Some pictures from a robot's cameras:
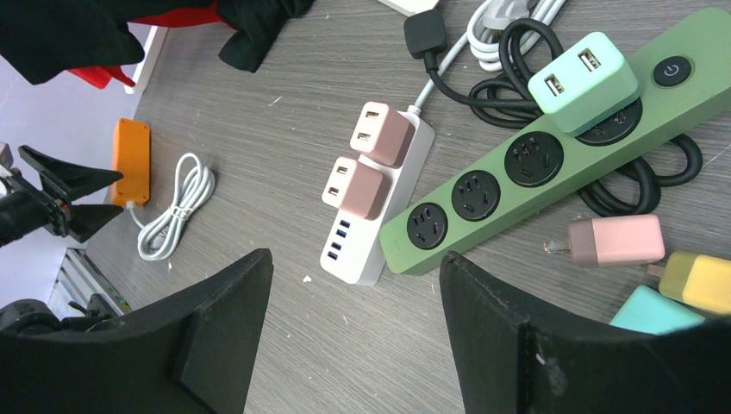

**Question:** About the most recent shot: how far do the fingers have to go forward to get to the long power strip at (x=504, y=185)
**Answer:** 9.0 centimeters

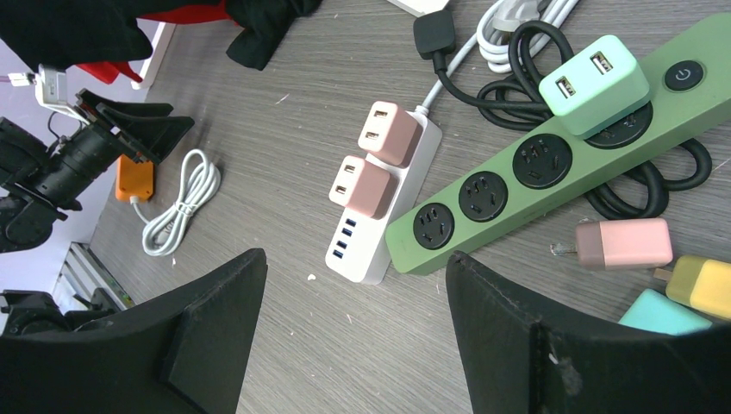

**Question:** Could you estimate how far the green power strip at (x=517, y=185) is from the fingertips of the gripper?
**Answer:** 15.0 centimeters

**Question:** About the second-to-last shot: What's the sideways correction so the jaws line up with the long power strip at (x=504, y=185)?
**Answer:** right: 9.9 centimeters

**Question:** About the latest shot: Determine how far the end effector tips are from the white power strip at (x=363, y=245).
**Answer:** 17.9 centimeters

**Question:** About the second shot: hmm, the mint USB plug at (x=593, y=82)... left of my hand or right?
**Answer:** right

